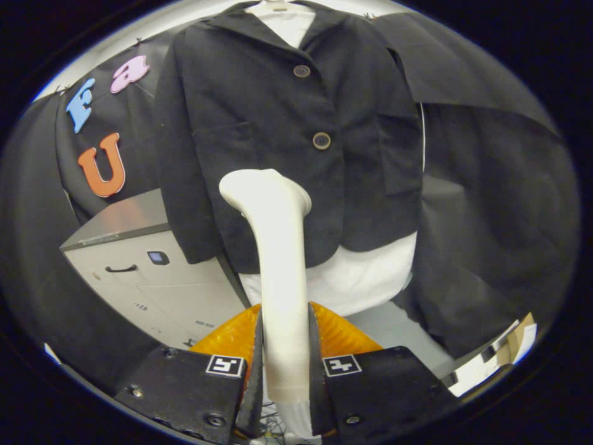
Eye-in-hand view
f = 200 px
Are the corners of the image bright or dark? Dark
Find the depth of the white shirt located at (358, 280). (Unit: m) It's roughly 0.331 m from the lens.
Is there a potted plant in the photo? No, there isn't
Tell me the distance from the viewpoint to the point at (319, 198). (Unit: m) Around 0.268 m.
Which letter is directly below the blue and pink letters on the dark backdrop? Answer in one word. U
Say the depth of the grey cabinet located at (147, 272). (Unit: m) About 0.313 m.
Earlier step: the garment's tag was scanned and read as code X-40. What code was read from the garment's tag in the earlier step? X-40
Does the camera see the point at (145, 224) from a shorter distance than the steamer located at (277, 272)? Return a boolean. False
